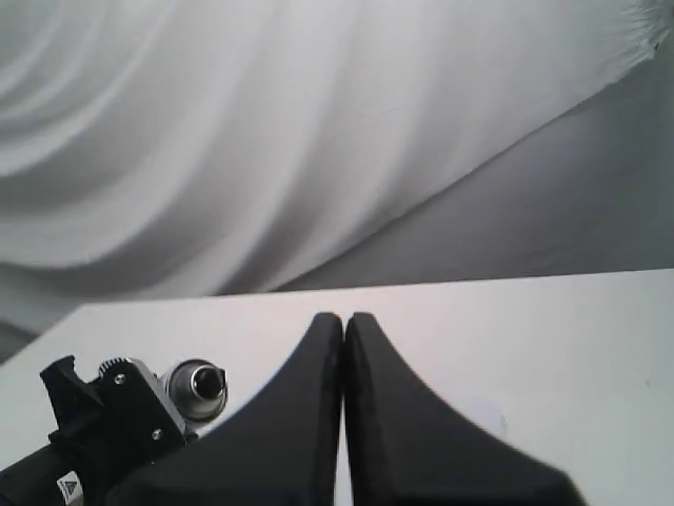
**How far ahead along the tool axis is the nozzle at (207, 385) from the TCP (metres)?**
About 0.273 metres.

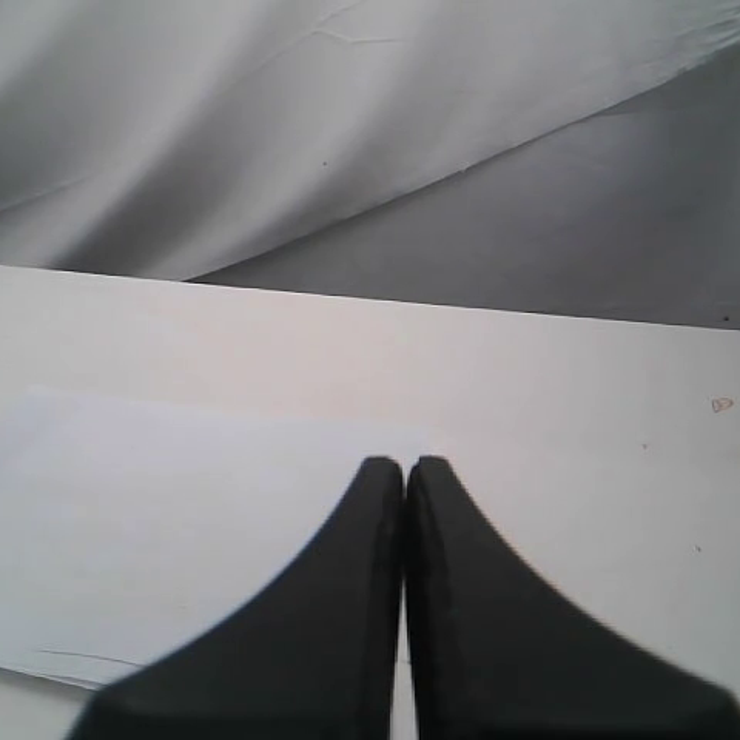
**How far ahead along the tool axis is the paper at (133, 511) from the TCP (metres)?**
About 0.287 metres.

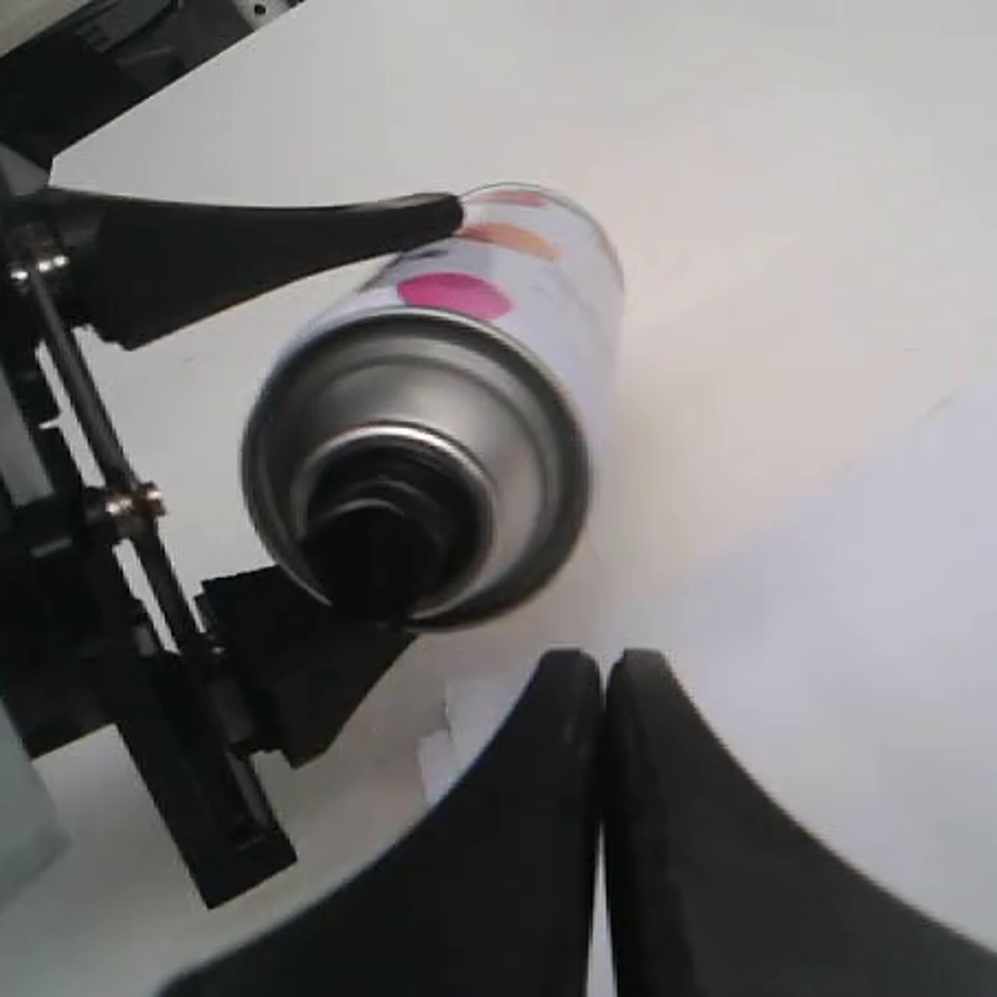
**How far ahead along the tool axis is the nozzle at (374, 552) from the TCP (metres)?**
About 0.046 metres.

